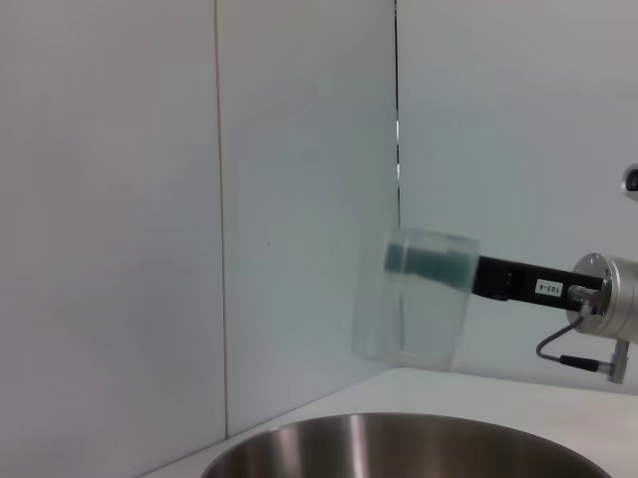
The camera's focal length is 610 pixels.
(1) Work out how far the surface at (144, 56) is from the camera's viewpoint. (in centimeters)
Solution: About 57 centimetres
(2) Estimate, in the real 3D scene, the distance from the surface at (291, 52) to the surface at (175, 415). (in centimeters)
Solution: About 44 centimetres
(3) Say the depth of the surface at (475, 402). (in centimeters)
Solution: About 76 centimetres
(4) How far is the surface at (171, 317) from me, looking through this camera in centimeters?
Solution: About 59 centimetres
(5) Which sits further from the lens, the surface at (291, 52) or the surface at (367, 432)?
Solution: The surface at (291, 52)
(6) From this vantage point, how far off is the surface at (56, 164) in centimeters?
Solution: About 49 centimetres
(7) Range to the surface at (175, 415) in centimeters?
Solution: About 60 centimetres
